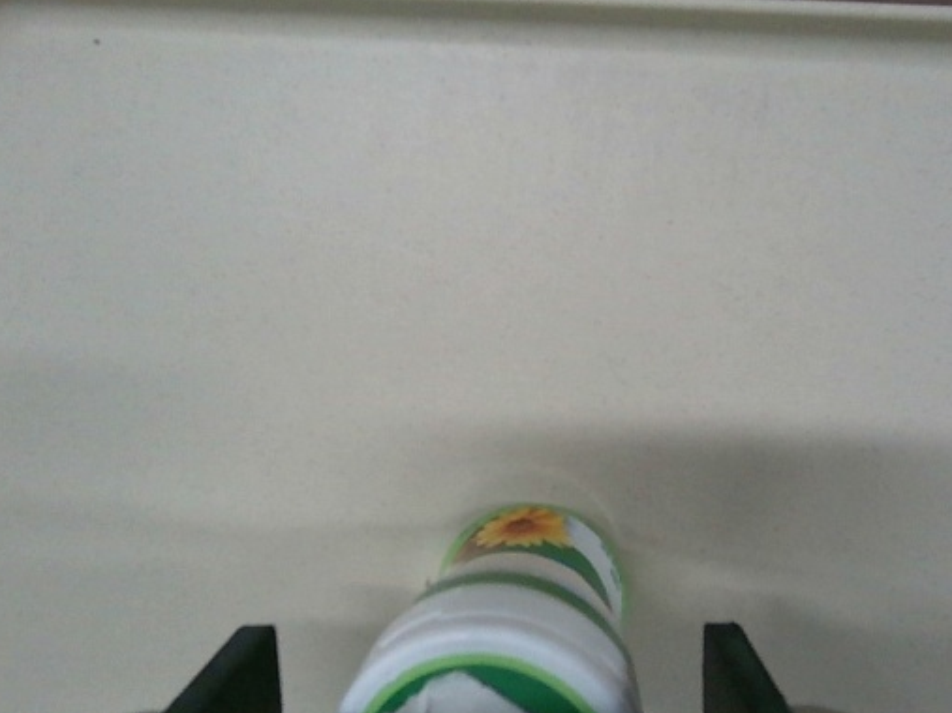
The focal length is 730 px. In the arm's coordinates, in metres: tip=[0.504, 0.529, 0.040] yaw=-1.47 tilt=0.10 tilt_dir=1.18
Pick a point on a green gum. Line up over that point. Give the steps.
Green gum: pixel (517, 682)
Going straight down, the gripper lands at: (494, 630)
Error right in the picture ≈ 0.009 m
Error up in the picture ≈ 0.007 m, ignoring height (the point only appears below the landing spot because of the viewpoint)
Picture right, in the arm's axes = (cos(yaw), sin(yaw)) = (cos(-1.47), sin(-1.47)) = (0.101, -0.995)
Picture up, in the arm's axes = (-sin(yaw), cos(yaw)) = (0.995, 0.101)
Move = error right × picture right + error up × picture up = 0.009 × (0.101, -0.995) + 0.007 × (0.995, 0.101) = (0.008, -0.008) m
New position = tip + move = (0.504, 0.529) + (0.008, -0.008) = (0.512, 0.521) m
Distance to move = √(0.008² + (-0.008)²) = 0.011 m
Lined up before moving (within 0.02 m)? 0.011 < 0.02, so yes
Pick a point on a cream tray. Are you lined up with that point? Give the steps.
Cream tray: pixel (213, 212)
Going straight down, the gripper lands at: (494, 630)
Error right in the picture ≈ -0.085 m
Error up in the picture ≈ 0.098 m
Picture right, in the arm's axes = (cos(yaw), sin(yaw)) = (cos(-1.47), sin(-1.47)) = (0.101, -0.995)
Picture up, in the arm's axes = (-sin(yaw), cos(yaw)) = (0.995, 0.101)
Move = error right × picture right + error up × picture up = -0.085 × (0.101, -0.995) + 0.098 × (0.995, 0.101) = (0.089, 0.094) m
New position = tip + move = (0.504, 0.529) + (0.089, 0.094) = (0.593, 0.623) m
Distance to move = √(0.089² + 0.094²) = 0.129 m
Lined up (within 0.02 m)? 0.129 ≥ 0.02, so no
